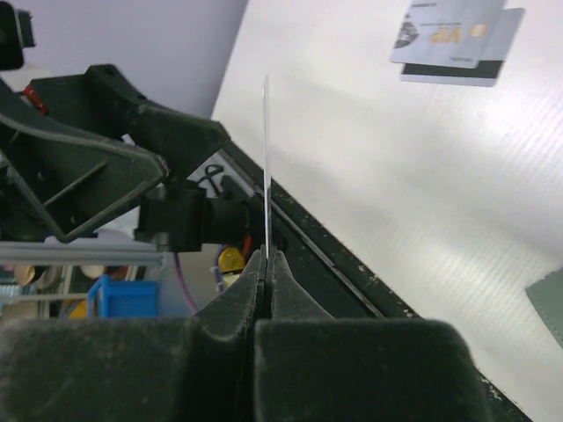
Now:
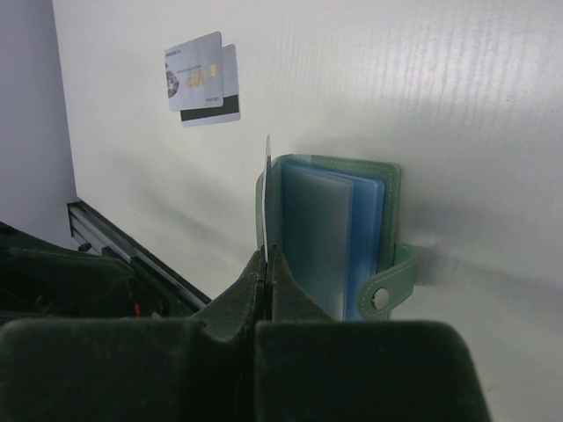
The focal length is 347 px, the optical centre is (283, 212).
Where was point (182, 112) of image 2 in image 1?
[407, 65]
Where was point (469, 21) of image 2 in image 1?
out of view
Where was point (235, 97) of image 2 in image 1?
[498, 62]
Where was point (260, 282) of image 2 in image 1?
on the gripper
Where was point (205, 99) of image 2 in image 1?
[450, 58]
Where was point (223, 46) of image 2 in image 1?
[507, 8]
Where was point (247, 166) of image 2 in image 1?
[480, 134]
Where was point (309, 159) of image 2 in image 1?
out of view
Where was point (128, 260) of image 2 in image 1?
[251, 194]
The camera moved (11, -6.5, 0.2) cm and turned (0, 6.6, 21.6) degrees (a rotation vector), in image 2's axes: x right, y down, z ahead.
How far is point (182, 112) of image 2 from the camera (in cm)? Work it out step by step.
In image 1: (407, 65)
Lens distortion: small
Corrected for the turn = (407, 65) rotated by (0, -6.6, -21.6) degrees = (304, 41)
Shift in x = 304 − 182 = 122 px
Pixels from centre = 304 − 283 = 21 px
Depth = (focal length × move right − pixels from centre × move ahead) / shift = (347 × 11 − 21 × 0.2) / 122 = (3817 − 4.2) / 122 = 3812.8 / 122 = 31.3 cm
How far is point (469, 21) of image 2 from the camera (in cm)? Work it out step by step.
In image 1: out of view, so can't triangulate
Depth ≈ 14.1 cm
